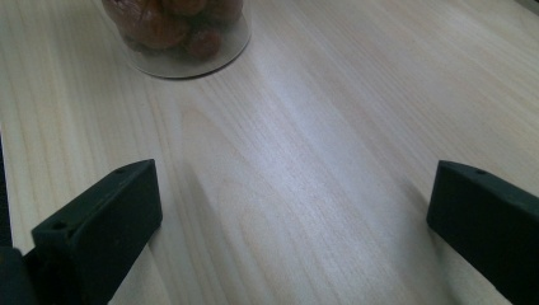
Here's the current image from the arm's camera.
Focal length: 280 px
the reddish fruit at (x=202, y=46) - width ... 13mm
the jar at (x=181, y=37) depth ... 109mm
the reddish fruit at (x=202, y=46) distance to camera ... 115mm
